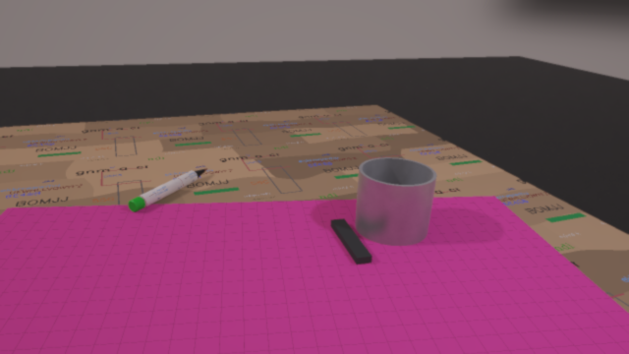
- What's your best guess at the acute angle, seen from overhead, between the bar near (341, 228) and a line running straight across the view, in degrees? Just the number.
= 73
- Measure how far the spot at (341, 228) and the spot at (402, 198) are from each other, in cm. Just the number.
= 6
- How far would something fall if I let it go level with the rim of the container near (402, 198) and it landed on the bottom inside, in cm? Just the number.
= 5
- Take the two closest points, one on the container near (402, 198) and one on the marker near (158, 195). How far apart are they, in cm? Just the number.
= 18
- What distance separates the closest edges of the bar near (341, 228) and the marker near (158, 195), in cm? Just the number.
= 17
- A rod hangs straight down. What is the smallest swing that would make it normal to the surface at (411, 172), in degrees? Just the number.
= 90
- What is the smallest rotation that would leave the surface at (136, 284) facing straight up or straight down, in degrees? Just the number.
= 0
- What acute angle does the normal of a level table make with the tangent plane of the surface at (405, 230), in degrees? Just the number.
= 1
